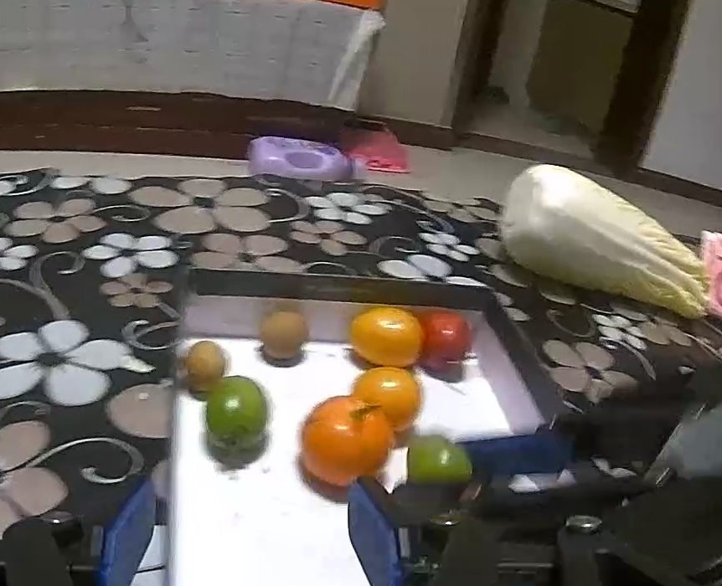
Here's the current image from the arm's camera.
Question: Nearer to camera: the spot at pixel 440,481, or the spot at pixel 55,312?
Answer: the spot at pixel 440,481

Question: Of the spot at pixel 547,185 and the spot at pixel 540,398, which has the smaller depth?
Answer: the spot at pixel 540,398

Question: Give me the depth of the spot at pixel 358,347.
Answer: approx. 331 millimetres

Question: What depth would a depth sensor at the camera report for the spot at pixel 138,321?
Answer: approx. 333 millimetres

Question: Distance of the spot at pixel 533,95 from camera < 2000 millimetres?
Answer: no

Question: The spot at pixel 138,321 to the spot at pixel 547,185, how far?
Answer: approx. 310 millimetres

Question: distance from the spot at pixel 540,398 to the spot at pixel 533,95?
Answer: approx. 3618 millimetres

